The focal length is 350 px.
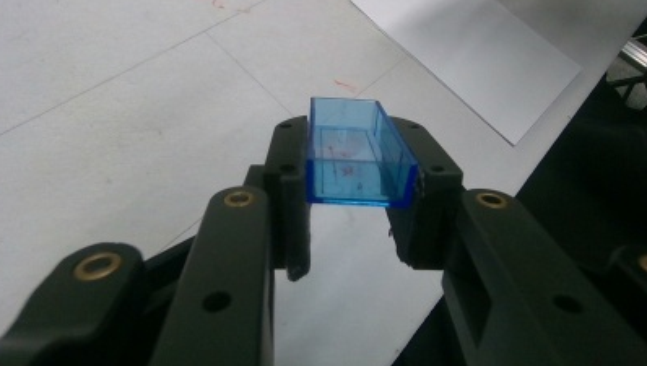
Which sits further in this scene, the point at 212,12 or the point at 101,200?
the point at 212,12

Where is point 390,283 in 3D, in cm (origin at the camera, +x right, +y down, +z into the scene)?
(3.3, 4.9, 17.1)

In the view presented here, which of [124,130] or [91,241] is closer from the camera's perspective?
[91,241]

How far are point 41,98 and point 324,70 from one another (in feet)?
0.491

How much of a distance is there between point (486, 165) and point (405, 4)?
13.3 cm

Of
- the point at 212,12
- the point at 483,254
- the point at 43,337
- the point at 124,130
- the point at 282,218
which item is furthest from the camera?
the point at 212,12

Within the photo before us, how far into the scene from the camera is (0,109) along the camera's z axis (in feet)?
0.547

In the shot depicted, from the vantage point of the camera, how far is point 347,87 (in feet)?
0.705

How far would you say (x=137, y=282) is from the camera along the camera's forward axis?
0.061m

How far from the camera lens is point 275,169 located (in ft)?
0.283

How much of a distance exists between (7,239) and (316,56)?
0.590ft

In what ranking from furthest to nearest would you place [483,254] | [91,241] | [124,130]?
[124,130]
[91,241]
[483,254]

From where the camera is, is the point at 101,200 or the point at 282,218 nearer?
the point at 282,218

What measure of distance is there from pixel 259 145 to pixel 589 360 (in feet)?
0.537

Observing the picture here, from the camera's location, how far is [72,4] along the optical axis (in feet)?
0.655

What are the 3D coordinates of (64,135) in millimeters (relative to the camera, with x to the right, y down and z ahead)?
(-125, -23, 168)

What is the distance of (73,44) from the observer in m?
0.189

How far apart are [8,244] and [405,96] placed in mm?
212

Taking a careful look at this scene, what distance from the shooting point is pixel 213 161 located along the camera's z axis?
0.178m

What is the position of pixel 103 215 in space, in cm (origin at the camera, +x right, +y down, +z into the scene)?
(-9.9, 1.5, 15.7)

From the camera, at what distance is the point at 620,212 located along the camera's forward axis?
224mm

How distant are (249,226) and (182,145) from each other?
0.126 meters

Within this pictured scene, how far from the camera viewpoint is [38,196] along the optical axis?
0.155m
